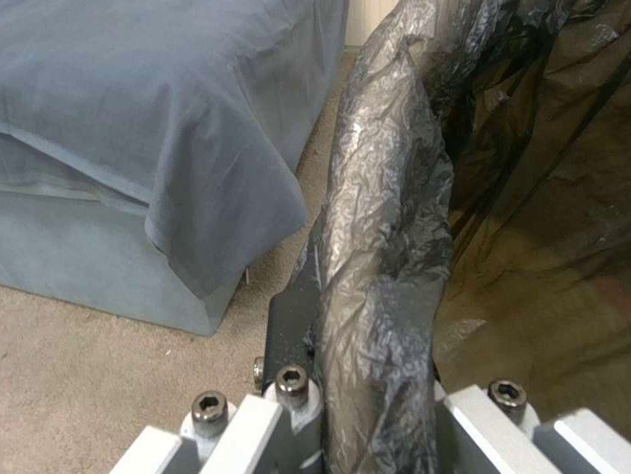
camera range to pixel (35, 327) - 593mm
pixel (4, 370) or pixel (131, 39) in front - pixel (131, 39)
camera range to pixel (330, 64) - 732mm
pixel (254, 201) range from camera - 447mm
